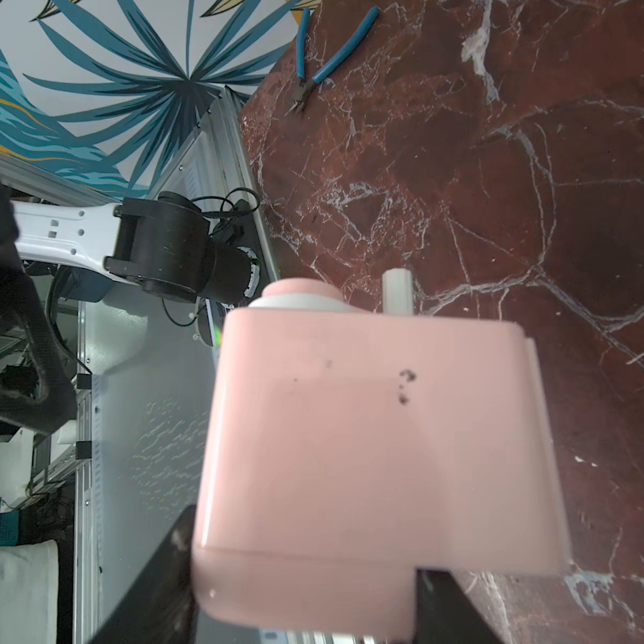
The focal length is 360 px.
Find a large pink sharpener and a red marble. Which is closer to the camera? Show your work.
Large pink sharpener: pixel (380, 468), depth ≈ 7.4 cm
Red marble: pixel (566, 155), depth ≈ 23.2 cm
Comparison: 7.4 < 23.2
Closer to the camera: large pink sharpener
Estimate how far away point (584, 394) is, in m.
0.207
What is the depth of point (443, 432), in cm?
7.7
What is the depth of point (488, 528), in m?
0.071
